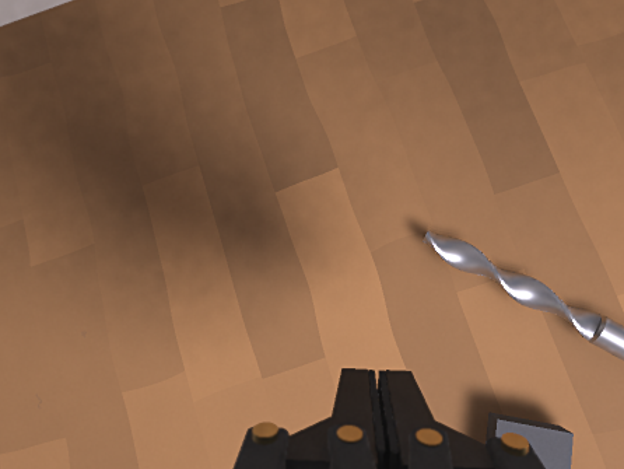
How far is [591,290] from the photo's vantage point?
0.17m

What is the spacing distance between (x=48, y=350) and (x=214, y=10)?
0.16 meters

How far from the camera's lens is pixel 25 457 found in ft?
0.63

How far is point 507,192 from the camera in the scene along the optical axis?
183 mm

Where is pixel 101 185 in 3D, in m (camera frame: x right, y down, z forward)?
(-0.088, -0.021, 0.207)

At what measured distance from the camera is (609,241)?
0.17 meters

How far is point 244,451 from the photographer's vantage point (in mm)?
84

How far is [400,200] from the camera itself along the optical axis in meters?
0.19

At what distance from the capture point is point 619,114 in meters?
0.18

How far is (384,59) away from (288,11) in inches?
1.86

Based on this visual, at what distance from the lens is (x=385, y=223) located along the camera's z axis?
18.8 cm

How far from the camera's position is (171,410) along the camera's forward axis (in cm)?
18.7

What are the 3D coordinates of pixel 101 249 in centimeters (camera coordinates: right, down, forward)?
(-8.5, 0.6, 20.2)

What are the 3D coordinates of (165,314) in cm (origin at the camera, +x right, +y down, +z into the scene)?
(-5.7, 3.1, 19.3)
